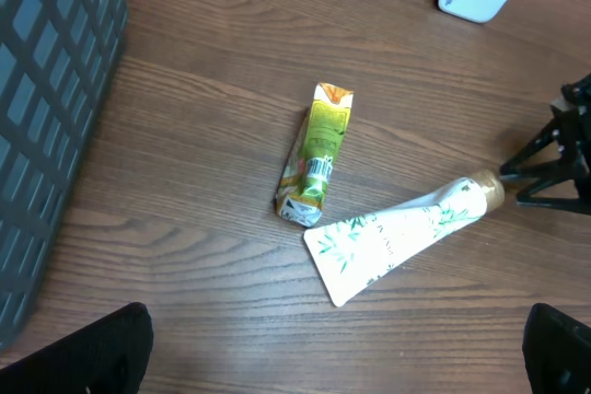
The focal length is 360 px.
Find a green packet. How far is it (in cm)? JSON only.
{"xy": [302, 189], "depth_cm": 31.2}
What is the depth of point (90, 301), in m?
0.289
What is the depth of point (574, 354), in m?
0.072
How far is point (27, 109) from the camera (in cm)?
19.5
